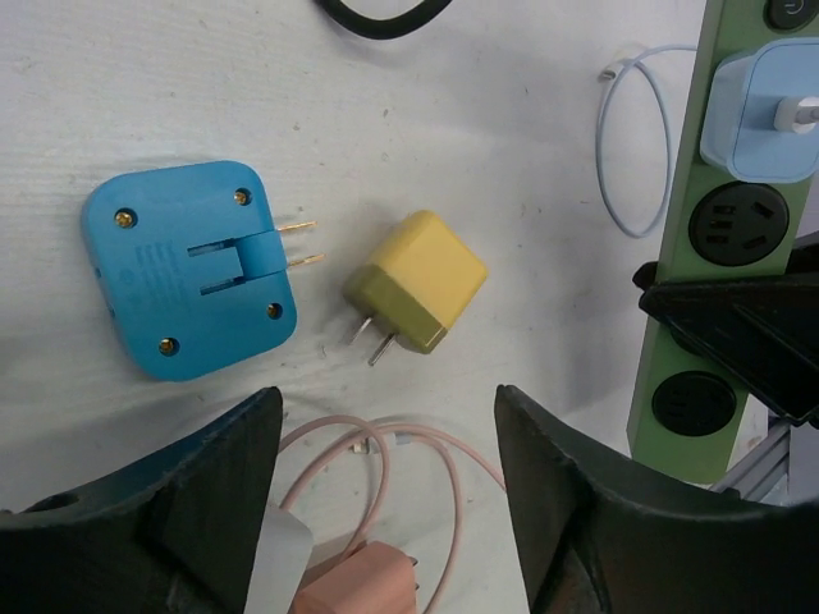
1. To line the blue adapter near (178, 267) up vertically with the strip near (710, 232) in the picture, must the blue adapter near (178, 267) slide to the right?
yes
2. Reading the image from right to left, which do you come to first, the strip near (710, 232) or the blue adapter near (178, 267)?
the strip
